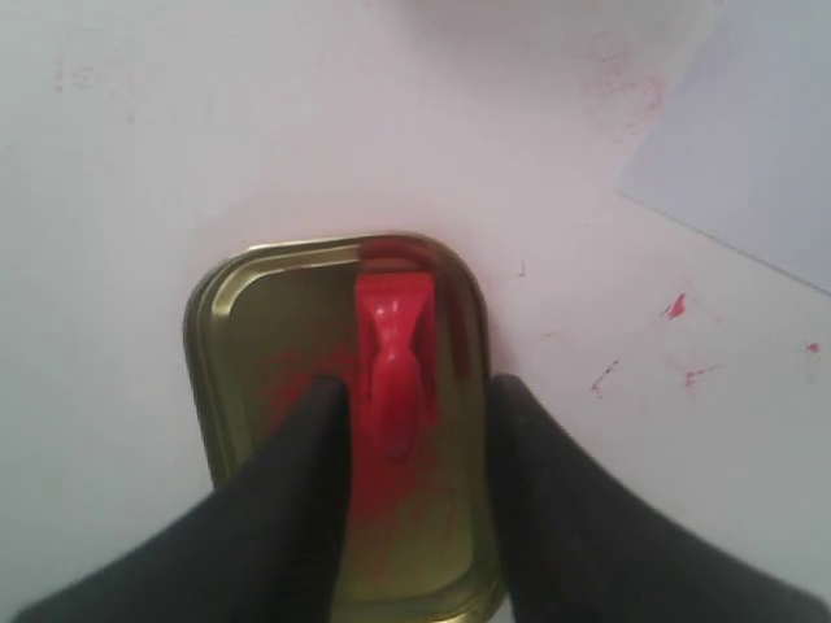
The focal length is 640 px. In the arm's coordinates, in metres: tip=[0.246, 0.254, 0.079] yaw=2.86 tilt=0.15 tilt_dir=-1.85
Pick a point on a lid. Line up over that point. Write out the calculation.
Lid: at (207, 339)
Going straight down, the gripper lands at: (409, 386)
Offset right in the picture ~ -0.060 m
Offset up in the picture ~ -0.001 m
Picture right, in the arm's axes = (cos(yaw), sin(yaw)) = (cos(2.86), sin(2.86)) = (-0.961, 0.278)
Picture up, in the arm's axes = (-sin(yaw), cos(yaw)) = (-0.278, -0.961)
Move = offset right * picture right + offset up * picture up = -0.060 * (-0.961, 0.278) + (-0.001) * (-0.278, -0.961) = (0.058, -0.016) m
Goal = tip + move = (0.246, 0.254) + (0.058, -0.016) = (0.304, 0.238) m
Length of the move = sqrt(0.058**2 + (-0.016)**2) = 0.060 m
Lined up to begin with (within 0.02 m)? 0.060 >= 0.02, so no
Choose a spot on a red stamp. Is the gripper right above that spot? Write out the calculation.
Red stamp: at (390, 349)
Going straight down, the gripper lands at: (409, 386)
Offset right in the picture ~ -0.005 m
Offset up in the picture ~ 0.008 m
Picture right, in the arm's axes = (cos(yaw), sin(yaw)) = (cos(2.86), sin(2.86)) = (-0.961, 0.278)
Picture up, in the arm's axes = (-sin(yaw), cos(yaw)) = (-0.278, -0.961)
Move = offset right * picture right + offset up * picture up = -0.005 * (-0.961, 0.278) + 0.008 * (-0.278, -0.961) = (0.003, -0.009) m
Goal = tip + move = (0.246, 0.254) + (0.003, -0.009) = (0.249, 0.245) m
Length of the move = sqrt(0.003**2 + (-0.009)**2) = 0.009 m
Lined up (within 0.02 m)? 0.009 < 0.02, so yes
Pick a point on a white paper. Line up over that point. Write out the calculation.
White paper: at (768, 156)
Going straight down, the gripper lands at: (409, 386)
Offset right in the picture ~ 0.102 m
Offset up in the picture ~ 0.057 m
Picture right, in the arm's axes = (cos(yaw), sin(yaw)) = (cos(2.86), sin(2.86)) = (-0.961, 0.278)
Picture up, in the arm's axes = (-sin(yaw), cos(yaw)) = (-0.278, -0.961)
Move = offset right * picture right + offset up * picture up = 0.102 * (-0.961, 0.278) + 0.057 * (-0.278, -0.961) = (-0.114, -0.026) m
Goal = tip + move = (0.246, 0.254) + (-0.114, -0.026) = (0.132, 0.228) m
Length of the move = sqrt((-0.114)**2 + (-0.026)**2) = 0.117 m
Lined up to begin with (within 0.02 m)? 0.117 >= 0.02, so no
